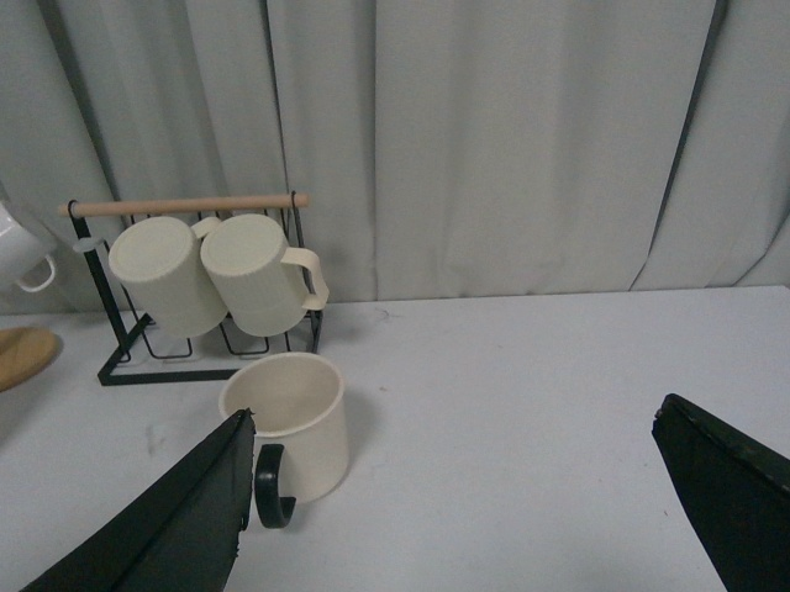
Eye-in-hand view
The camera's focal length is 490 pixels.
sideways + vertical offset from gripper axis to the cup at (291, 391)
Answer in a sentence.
Move the gripper 101 millimetres to the left and 217 millimetres down.
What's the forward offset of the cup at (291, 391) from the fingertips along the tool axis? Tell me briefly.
I'd say 260 millimetres.
